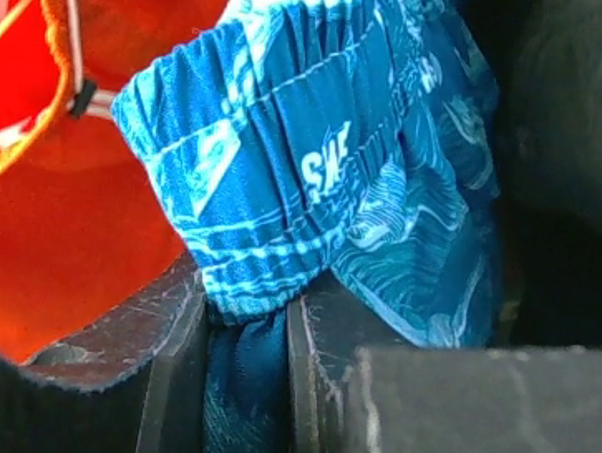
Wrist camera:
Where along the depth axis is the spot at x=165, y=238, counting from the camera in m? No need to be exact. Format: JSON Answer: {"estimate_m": 0.52}
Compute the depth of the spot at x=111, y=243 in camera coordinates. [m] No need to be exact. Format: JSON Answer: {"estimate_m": 0.46}
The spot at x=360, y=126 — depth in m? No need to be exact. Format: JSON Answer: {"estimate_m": 0.12}
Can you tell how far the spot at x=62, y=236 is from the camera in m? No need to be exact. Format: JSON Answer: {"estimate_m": 0.40}
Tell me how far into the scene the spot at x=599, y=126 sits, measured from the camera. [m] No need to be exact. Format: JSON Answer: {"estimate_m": 0.20}
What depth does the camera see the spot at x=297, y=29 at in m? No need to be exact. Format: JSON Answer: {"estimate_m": 0.10}
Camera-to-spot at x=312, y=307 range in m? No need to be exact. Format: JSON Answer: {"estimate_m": 0.09}
